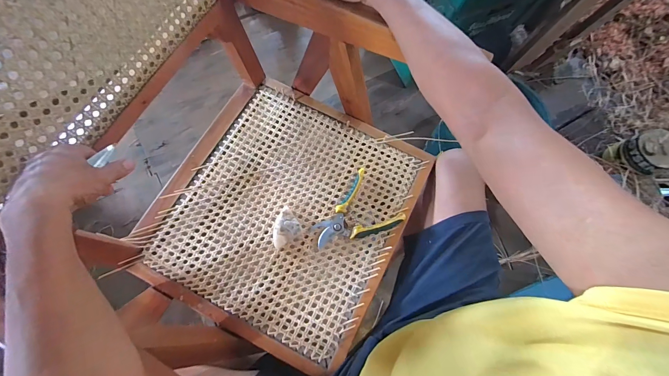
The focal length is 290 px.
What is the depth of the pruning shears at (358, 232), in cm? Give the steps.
Edges: (309, 230), (405, 216)
Real span across the line of sight ≈ 20.1 cm
Span in the image = √((405 - 309)² + (230 - 216)²) = 97 px
Depth = focal length · real span / span in the image = 290 · 20.1 / 97 = 60.1 cm
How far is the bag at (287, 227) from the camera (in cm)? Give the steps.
Edges: (273, 244), (300, 223)
Real span across the line of sight ≈ 7.0 cm
Span in the image = √((300 - 273)² + (244 - 223)²) = 34 px
Depth = focal length · real span / span in the image = 290 · 7.0 / 34 = 59.7 cm
